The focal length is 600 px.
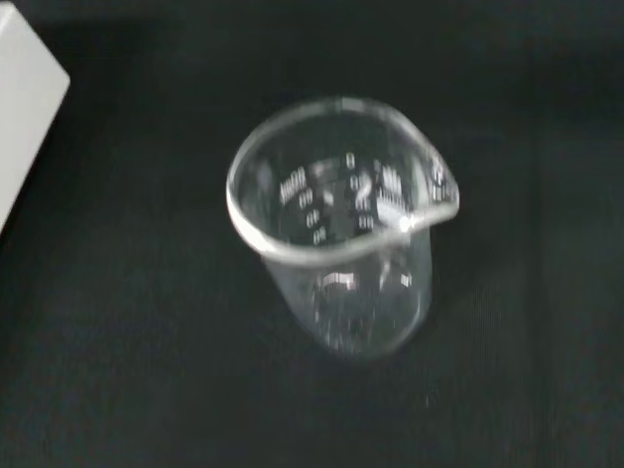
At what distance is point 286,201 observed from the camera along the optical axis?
0.626 ft

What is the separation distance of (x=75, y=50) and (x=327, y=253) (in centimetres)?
24.4

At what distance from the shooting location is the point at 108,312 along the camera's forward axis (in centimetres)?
24.1

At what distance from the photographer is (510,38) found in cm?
27.6

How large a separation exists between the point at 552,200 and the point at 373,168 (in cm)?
8.1

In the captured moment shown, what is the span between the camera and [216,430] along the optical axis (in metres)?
0.209

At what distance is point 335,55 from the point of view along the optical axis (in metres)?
0.291

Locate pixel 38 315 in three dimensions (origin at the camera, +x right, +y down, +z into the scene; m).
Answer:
(-0.110, 0.033, 0.246)

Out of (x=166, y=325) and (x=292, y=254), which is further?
(x=166, y=325)

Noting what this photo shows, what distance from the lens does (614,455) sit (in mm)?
182

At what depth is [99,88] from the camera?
310 mm

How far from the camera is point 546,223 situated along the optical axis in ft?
0.739

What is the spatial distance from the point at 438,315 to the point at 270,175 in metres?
0.082

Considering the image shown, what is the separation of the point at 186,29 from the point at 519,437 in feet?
0.829

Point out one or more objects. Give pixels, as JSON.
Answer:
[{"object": "small clear glass beaker", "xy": [338, 227]}]

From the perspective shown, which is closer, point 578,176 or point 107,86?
point 578,176

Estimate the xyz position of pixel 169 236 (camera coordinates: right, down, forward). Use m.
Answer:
(-0.060, 0.001, 0.254)

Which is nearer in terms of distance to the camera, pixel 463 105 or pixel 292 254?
pixel 292 254
